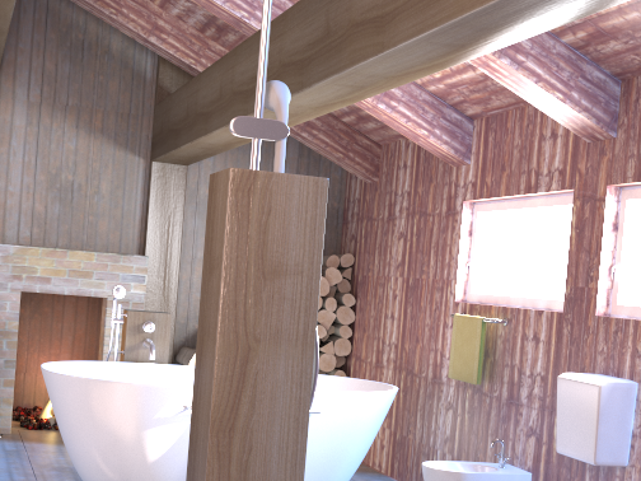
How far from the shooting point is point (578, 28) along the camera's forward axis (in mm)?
4791

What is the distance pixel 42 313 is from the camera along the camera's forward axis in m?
9.11

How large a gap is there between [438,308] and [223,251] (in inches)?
161

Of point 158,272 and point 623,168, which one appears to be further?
point 158,272

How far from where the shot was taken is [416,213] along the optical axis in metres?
7.23

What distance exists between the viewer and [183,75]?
821cm

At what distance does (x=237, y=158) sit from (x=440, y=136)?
7.73ft

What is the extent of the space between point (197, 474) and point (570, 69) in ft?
9.40

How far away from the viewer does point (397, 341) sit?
734 centimetres

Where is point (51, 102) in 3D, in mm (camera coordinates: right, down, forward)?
(-1895, -967, 8011)

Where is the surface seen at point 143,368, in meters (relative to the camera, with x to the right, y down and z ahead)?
(-1.04, 0.75, 6.59)

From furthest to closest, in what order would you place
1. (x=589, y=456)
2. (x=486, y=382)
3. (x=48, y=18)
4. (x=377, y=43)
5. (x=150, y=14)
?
1. (x=48, y=18)
2. (x=150, y=14)
3. (x=486, y=382)
4. (x=589, y=456)
5. (x=377, y=43)

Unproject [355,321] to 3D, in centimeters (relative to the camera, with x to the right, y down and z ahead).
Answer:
(25, 59, 818)

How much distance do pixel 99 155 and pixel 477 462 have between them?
3.82 m

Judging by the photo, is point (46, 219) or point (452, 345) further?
point (46, 219)

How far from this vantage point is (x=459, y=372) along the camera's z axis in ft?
20.1

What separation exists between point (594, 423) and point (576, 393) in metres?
0.18

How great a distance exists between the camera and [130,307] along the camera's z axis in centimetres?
795

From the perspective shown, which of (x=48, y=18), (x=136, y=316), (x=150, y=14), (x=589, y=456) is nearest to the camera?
(x=589, y=456)

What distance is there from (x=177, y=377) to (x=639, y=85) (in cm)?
318

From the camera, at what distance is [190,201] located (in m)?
8.31

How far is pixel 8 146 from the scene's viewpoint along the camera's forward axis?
7.91 meters

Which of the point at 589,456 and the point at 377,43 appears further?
the point at 589,456
